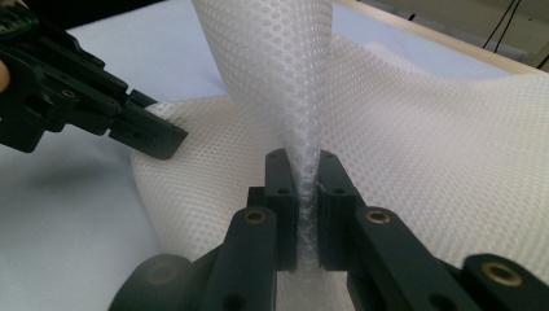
[request] Estimate the real-world distance between the point at (x=200, y=141) and the point at (x=345, y=29). Report lengths in m.
[reply] 0.270 meters.
[request] Is it the point at (x=34, y=257) or the point at (x=460, y=174) that's closer to the camera?
[reply] The point at (x=34, y=257).
[request] Can you tell how far the point at (x=518, y=214) is from the camera? Report lengths in m.
[reply] 0.180 meters.
[request] How far does the point at (x=378, y=65) lie from the point of view of this shot? Report lengths in m.
[reply] 0.260 meters.
[request] Who's farther from the camera here, the point at (x=345, y=29) or the point at (x=200, y=141)?
[reply] The point at (x=345, y=29).
